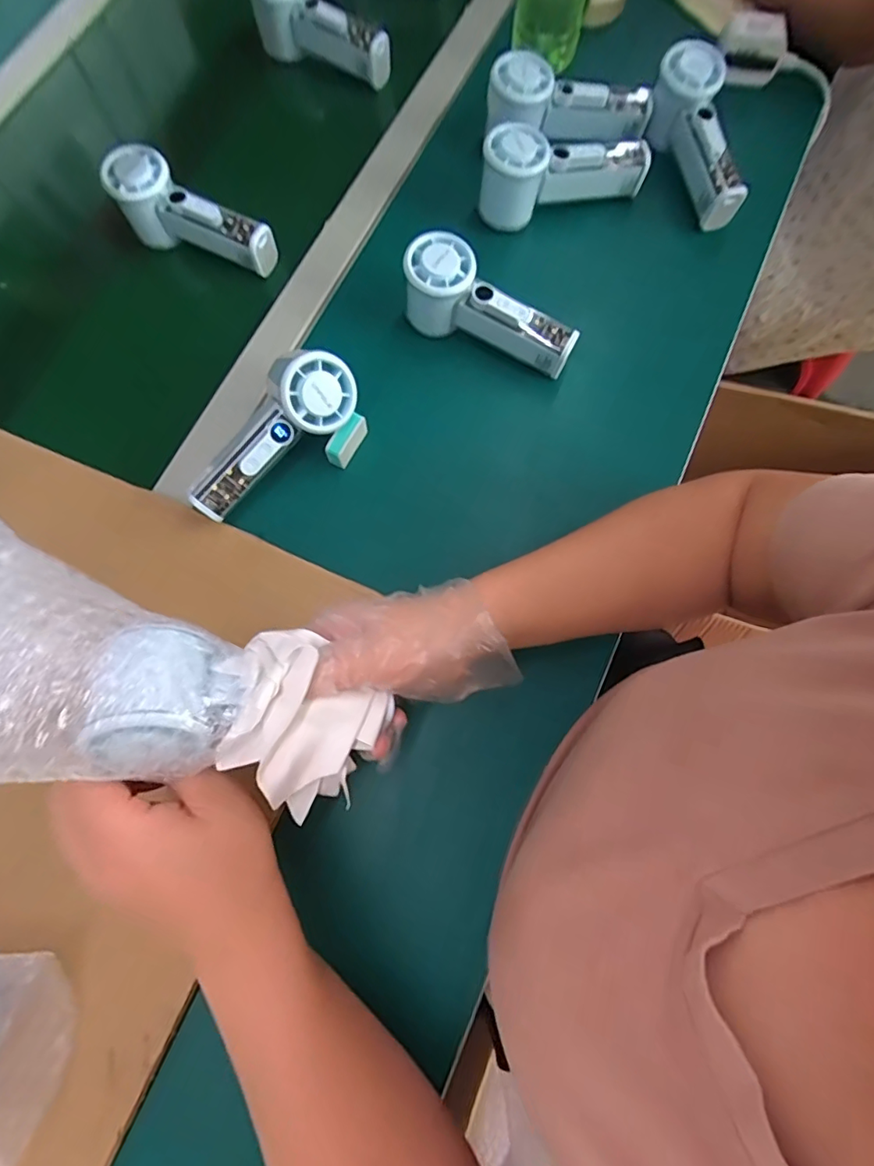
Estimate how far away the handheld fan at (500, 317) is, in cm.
44.7
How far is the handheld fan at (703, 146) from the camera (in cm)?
49.5
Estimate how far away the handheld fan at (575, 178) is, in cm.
47.7
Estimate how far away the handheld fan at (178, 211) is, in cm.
47.8
